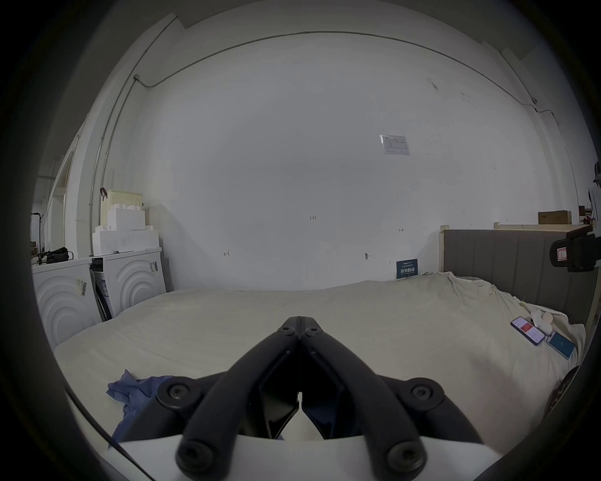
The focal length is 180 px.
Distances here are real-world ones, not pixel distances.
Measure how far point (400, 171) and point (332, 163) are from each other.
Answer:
About 49.7 centimetres.
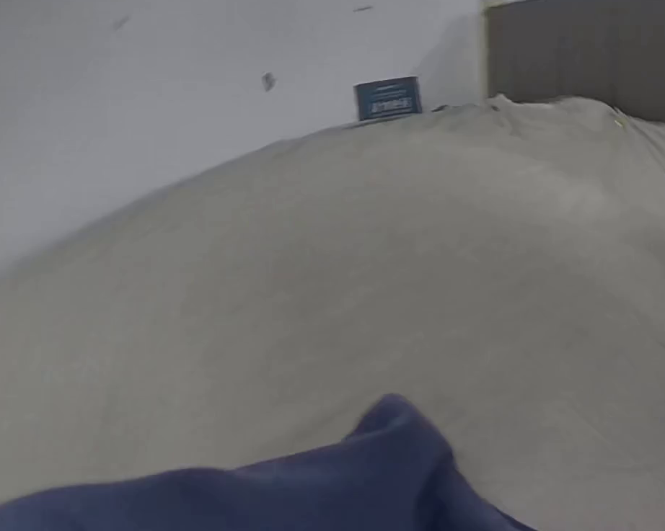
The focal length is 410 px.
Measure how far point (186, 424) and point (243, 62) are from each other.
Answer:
About 101.5 centimetres.
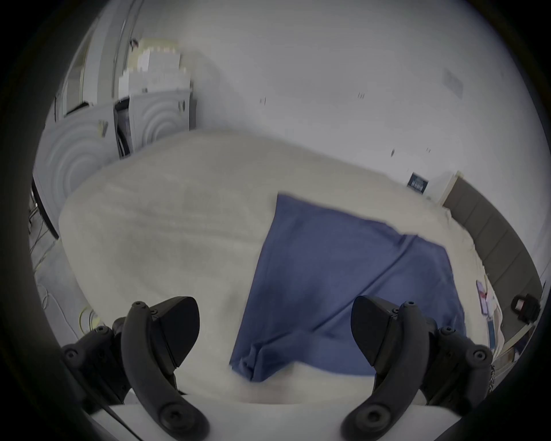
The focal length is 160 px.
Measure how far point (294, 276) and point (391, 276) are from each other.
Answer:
About 22.8 centimetres.
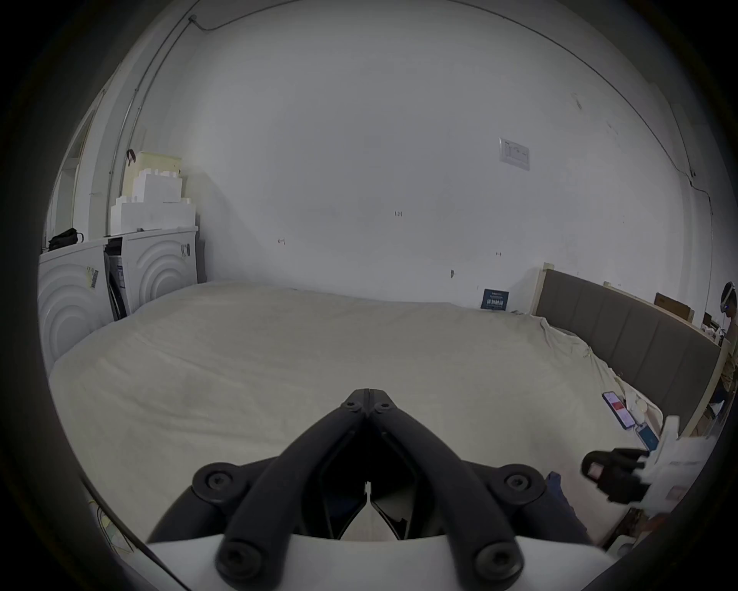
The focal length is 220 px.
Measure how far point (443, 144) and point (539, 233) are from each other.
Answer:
About 77.5 centimetres.
